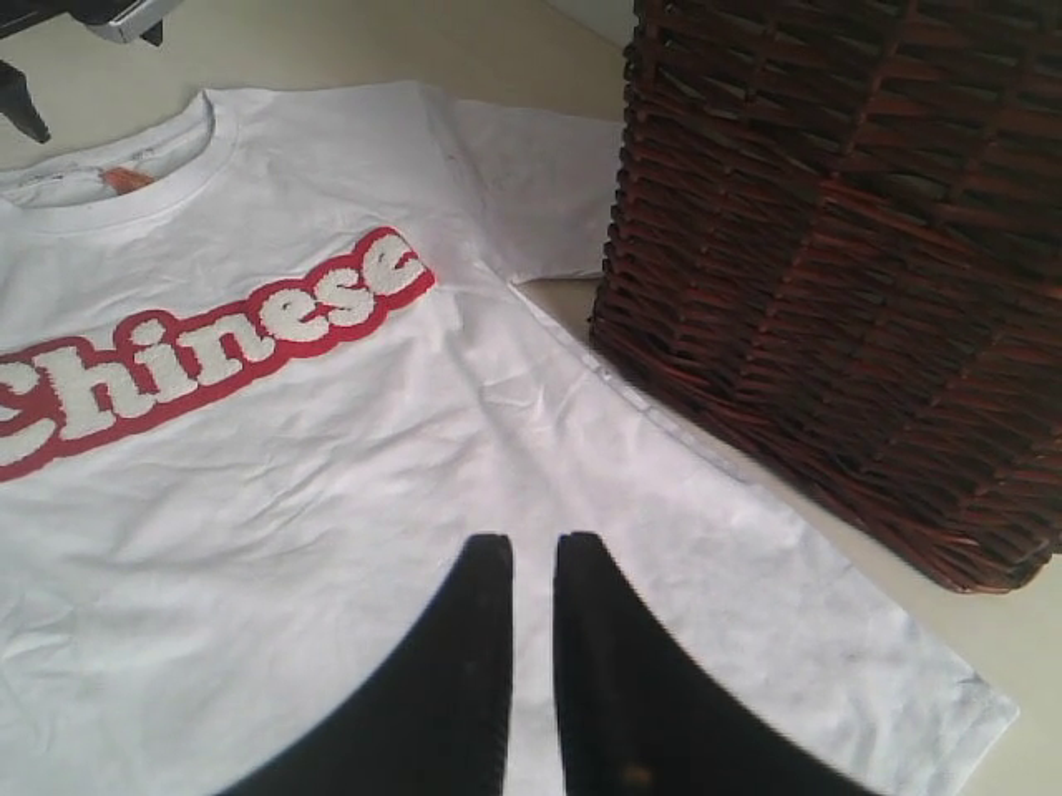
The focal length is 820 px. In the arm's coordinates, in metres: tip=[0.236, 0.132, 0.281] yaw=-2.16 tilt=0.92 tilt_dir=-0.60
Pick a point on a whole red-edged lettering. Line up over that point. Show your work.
Whole red-edged lettering: pixel (201, 340)
Where the gripper would land: (498, 794)
Error right in the image ≈ -0.190 m
Error up in the image ≈ 0.246 m
Image right, in the arm's axes = (cos(yaw), sin(yaw)) = (cos(-2.16), sin(-2.16)) = (-0.556, -0.831)
Image up, in the arm's axes = (-sin(yaw), cos(yaw)) = (0.831, -0.556)
Move = error right * image right + error up * image up = -0.190 * (-0.556, -0.831) + 0.246 * (0.831, -0.556) = (0.310, 0.021) m
New position = tip + move = (0.236, 0.132) + (0.310, 0.021) = (0.546, 0.153) m
Distance to move = sqrt(0.310^2 + 0.021^2) = 0.311 m
Lined up already (within 0.02 m)? 0.311 >= 0.02, so no
